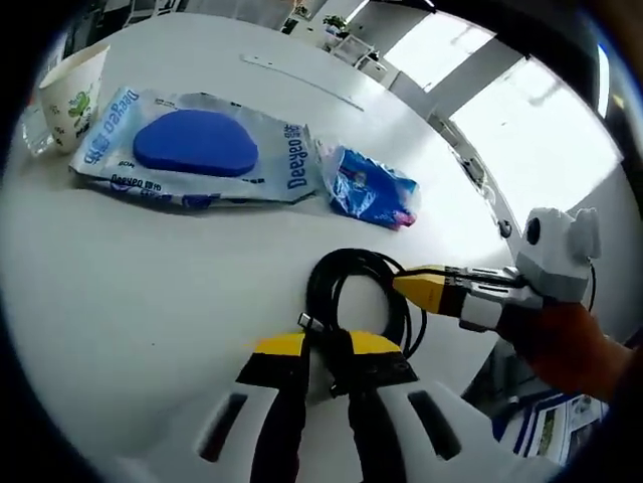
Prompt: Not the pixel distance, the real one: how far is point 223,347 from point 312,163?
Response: 15.3cm.

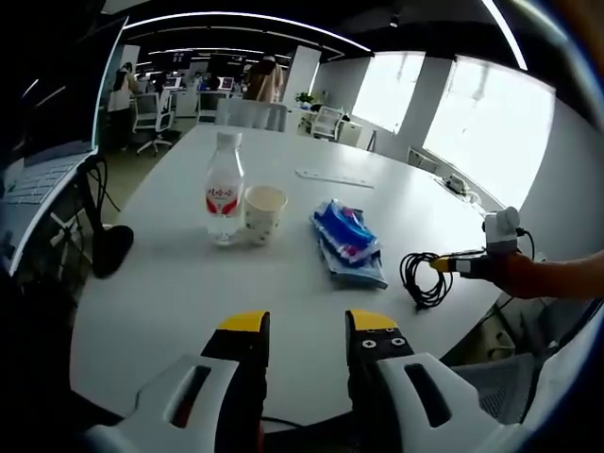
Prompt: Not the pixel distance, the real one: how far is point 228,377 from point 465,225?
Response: 108.0cm.

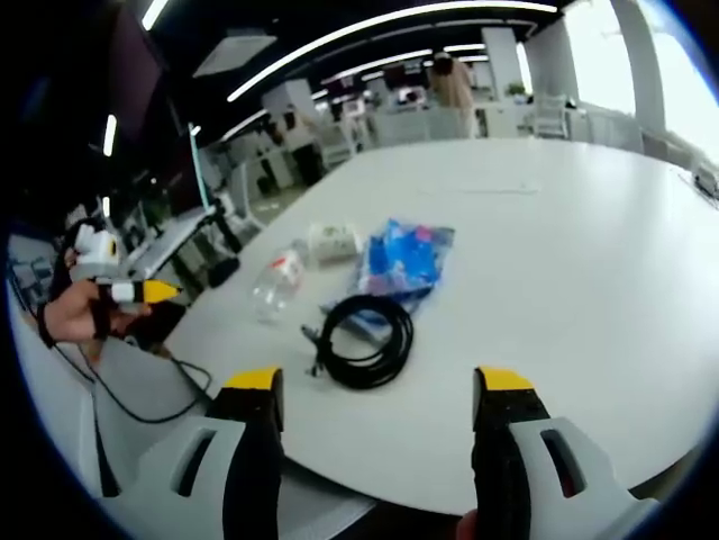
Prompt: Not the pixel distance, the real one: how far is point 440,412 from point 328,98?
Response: 410.6cm.

